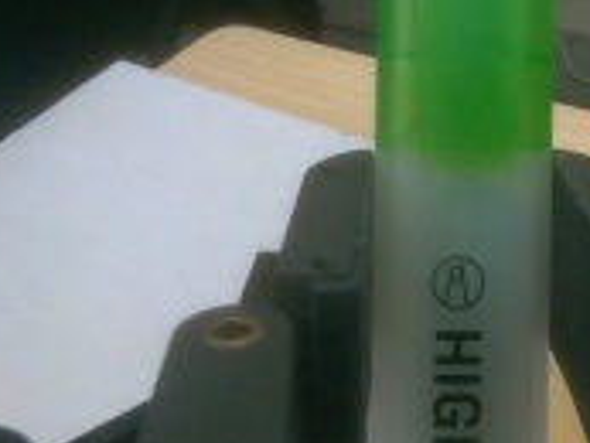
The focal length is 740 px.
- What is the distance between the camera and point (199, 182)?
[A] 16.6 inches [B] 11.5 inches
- A
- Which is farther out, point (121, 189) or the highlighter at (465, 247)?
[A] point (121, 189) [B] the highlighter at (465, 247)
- A
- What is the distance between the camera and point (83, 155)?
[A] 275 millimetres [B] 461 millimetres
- B
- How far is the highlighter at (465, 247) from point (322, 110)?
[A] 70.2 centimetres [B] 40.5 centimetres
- B
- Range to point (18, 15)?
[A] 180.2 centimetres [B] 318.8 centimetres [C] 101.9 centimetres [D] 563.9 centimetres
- C
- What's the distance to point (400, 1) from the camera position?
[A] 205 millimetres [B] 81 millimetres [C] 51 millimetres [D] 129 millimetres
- B
